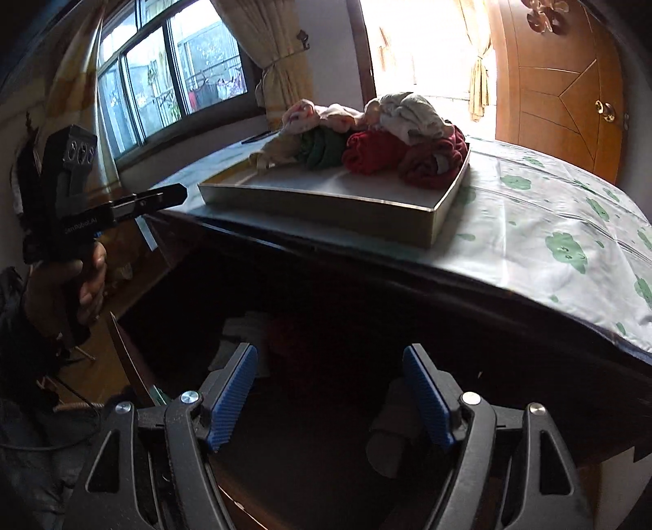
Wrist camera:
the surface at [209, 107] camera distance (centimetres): 109.9
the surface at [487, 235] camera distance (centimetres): 16.9
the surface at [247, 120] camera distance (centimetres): 108.8
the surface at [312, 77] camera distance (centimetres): 93.5
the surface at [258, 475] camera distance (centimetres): 22.6
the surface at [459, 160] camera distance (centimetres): 23.2
